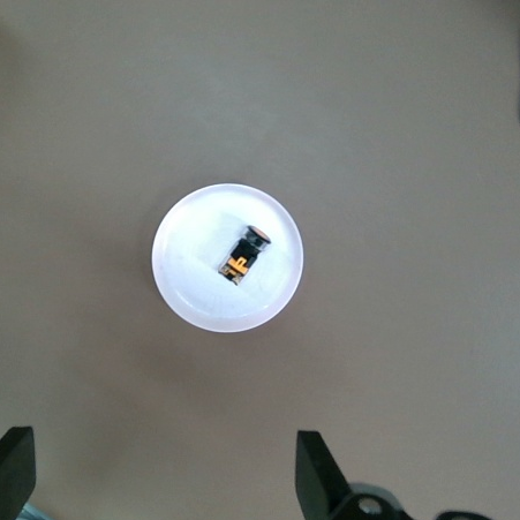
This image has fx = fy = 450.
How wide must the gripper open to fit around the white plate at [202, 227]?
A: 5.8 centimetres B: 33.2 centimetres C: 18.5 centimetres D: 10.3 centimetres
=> C
